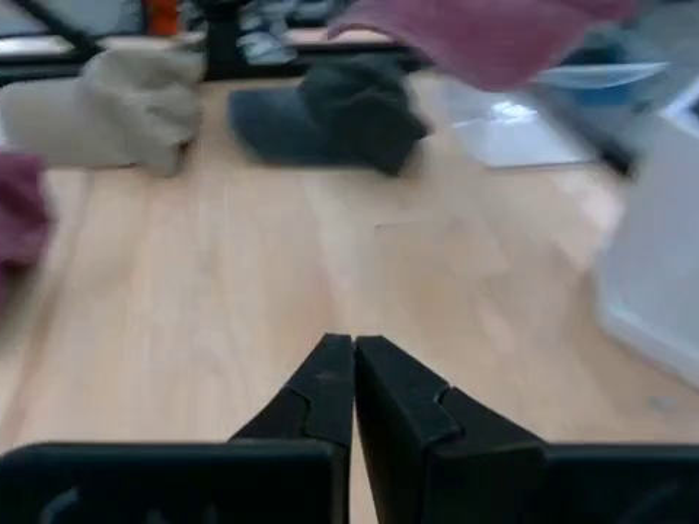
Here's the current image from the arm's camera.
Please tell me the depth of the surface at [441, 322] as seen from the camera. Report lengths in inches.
12 in
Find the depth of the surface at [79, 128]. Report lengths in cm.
41 cm
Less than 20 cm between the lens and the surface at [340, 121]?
no
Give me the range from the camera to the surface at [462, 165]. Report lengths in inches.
18 in
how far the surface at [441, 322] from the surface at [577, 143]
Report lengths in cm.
29 cm
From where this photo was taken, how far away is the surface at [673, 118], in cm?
25 cm
